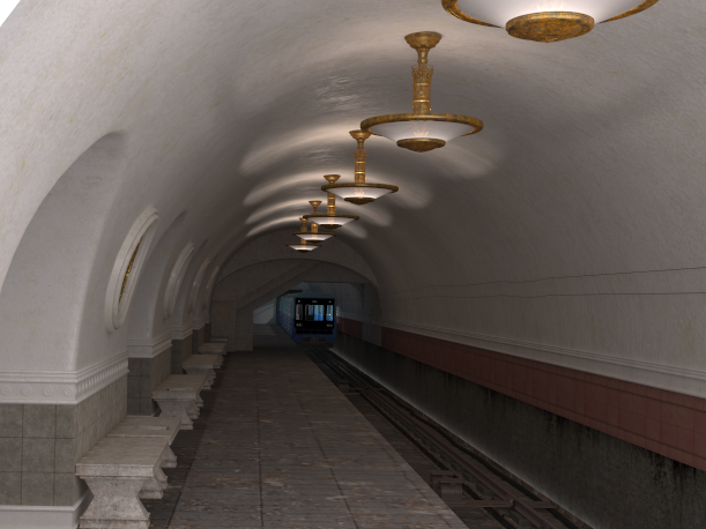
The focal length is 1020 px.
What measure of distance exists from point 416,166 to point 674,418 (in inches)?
248

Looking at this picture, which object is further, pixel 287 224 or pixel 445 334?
pixel 287 224

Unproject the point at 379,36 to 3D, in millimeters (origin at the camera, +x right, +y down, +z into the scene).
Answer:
(211, -1858, 8436)

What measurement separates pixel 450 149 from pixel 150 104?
24.4ft

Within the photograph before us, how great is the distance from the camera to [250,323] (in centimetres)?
3473

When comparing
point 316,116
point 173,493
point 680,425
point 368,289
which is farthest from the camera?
point 368,289

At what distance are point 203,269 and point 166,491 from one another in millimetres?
11829

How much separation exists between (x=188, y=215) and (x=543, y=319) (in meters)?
5.42

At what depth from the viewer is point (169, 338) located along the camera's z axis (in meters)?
16.6

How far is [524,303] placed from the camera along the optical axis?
626 inches

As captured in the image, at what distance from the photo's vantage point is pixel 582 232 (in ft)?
39.9

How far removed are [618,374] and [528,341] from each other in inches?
153

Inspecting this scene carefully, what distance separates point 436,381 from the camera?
24.1 metres

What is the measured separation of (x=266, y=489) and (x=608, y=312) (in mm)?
4851

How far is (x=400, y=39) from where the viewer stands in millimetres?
8650

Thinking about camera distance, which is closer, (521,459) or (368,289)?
(521,459)

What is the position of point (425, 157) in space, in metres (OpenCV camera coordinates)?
(1.01, -1.50, 14.58)

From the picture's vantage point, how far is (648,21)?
7124mm

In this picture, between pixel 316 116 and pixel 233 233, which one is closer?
pixel 316 116

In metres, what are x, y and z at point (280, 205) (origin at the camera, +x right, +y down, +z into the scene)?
(-1.61, -1.31, 22.61)

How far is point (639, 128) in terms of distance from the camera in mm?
8958

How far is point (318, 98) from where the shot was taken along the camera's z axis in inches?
419

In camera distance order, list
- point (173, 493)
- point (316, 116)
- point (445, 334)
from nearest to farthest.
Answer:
point (173, 493)
point (316, 116)
point (445, 334)
